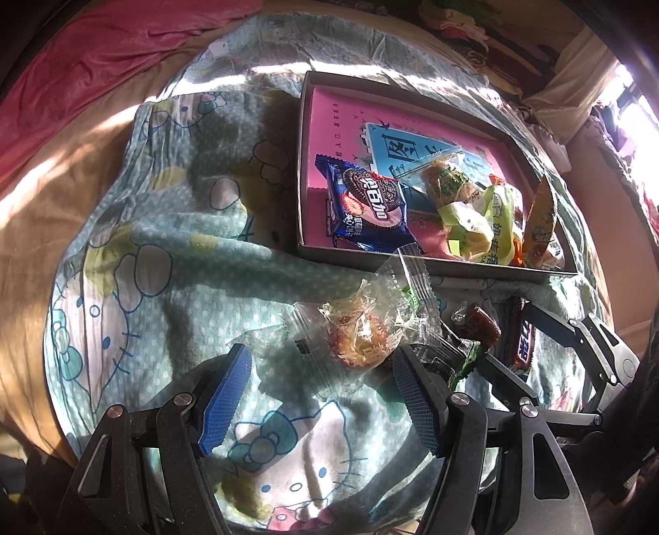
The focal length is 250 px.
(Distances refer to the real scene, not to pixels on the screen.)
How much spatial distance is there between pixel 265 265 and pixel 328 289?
0.04m

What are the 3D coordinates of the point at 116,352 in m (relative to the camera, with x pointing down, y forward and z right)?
(0.041, 0.108, -0.122)

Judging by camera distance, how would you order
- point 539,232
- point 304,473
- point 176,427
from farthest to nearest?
point 539,232 > point 304,473 > point 176,427

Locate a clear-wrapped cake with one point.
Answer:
(363, 333)

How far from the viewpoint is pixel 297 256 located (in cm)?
13.2

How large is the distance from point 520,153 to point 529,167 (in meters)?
0.03

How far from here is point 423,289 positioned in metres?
0.12

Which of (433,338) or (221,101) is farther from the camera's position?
(221,101)

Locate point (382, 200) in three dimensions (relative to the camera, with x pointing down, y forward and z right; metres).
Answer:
(-0.051, 0.151, 0.036)

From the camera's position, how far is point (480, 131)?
0.26 m

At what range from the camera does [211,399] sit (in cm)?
7.1

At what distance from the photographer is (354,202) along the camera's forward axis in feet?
0.48

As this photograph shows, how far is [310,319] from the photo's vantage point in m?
0.12

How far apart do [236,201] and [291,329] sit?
0.281 ft

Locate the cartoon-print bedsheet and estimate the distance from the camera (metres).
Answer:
[136, 264], 0.122 metres

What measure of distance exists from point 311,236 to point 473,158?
234mm

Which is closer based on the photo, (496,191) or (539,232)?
(496,191)

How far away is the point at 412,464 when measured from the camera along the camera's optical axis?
0.410 ft

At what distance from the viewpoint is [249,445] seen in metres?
0.11
